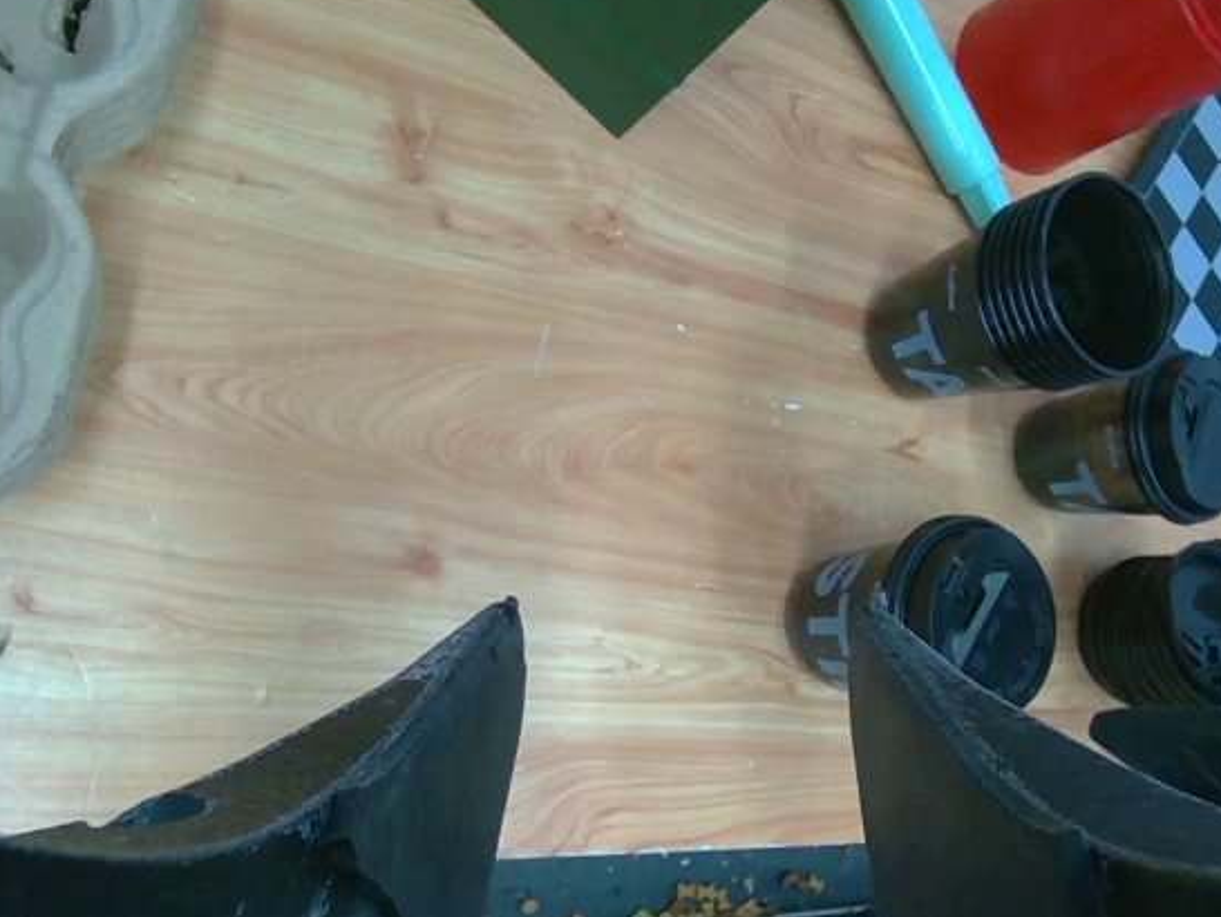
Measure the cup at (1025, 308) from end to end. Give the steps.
True size ≈ 14.1 cm
Endpoints: (879, 371), (1165, 249)
Size in the image = √((1165 - 879)² + (371 - 249)²) = 311 px
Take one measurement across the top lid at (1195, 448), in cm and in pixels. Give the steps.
True size ≈ 8.3 cm
Endpoints: (1181, 354), (1206, 520)
Size in the image = √((1206 - 1181)² + (520 - 354)²) = 168 px
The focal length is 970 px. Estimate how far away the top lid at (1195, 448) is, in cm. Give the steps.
Depth = focal length × true size / size in the image = 970 × 8.3 / 168 = 47.9 cm
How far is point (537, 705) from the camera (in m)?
0.402
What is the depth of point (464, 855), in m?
0.107
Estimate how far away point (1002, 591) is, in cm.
40.6
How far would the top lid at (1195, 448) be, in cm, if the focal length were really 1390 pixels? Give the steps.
Depth = focal length × true size / size in the image = 1390 × 8.3 / 168 = 68.7 cm
